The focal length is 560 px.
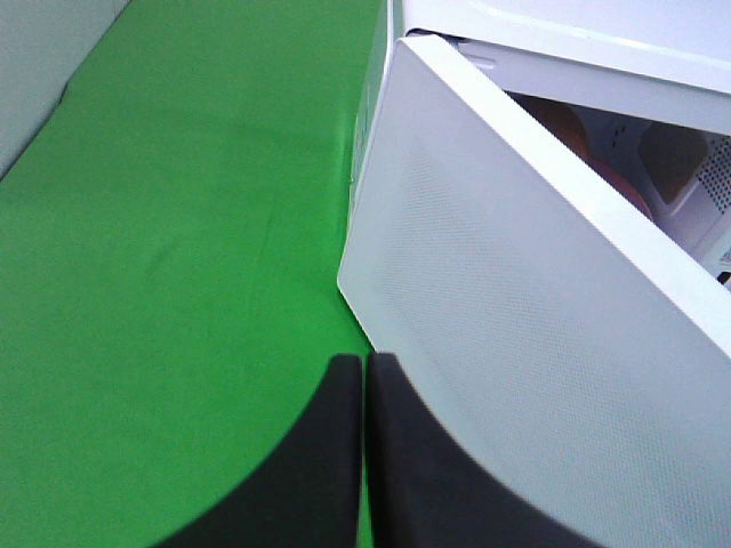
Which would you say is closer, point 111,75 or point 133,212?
point 133,212

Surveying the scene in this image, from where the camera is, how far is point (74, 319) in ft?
1.473

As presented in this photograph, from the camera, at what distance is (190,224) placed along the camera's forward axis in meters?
0.537

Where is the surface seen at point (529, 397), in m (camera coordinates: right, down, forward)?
(0.086, 0.077, 0.295)

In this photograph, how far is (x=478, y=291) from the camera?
31.2cm

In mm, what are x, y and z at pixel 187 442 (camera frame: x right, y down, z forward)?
(-122, 135, 396)

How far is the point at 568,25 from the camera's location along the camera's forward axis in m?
0.336

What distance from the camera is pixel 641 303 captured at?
224 millimetres

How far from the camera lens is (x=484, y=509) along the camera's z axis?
0.065m

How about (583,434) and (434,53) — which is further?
(434,53)

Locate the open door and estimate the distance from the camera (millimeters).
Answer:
(537, 344), 280 millimeters

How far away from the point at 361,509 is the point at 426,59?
0.954 ft

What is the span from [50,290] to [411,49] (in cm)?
35.1

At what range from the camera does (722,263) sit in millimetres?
445

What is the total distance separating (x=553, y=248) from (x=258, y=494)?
21.5 centimetres

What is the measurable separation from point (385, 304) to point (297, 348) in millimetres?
92

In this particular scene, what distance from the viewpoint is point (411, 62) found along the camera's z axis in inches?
12.40

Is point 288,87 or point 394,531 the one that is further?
point 288,87
